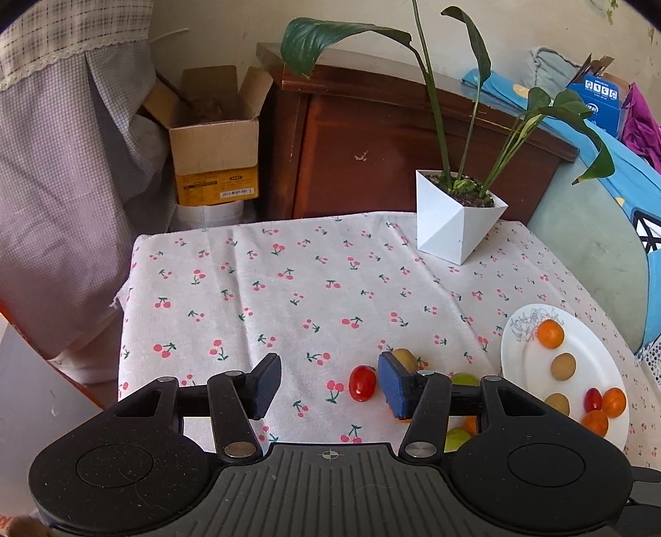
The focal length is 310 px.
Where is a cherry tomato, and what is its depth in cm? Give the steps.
Position in the image: (362, 383)
Edges: (362, 364), (362, 402)
Size in pixels = 402 − 364 = 38 px
True size ≈ 2.6 cm
Distance = focal length × true size / size in pixels = 310 × 2.6 / 38 = 21.2 cm
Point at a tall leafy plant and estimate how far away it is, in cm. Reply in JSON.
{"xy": [457, 222], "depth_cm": 29.9}
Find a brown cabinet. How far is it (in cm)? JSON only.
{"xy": [372, 156], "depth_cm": 32.2}
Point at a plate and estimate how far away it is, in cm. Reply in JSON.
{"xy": [533, 364], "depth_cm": 25.1}
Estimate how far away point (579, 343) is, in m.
0.277
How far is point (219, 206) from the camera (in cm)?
45.1
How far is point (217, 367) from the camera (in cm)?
20.5
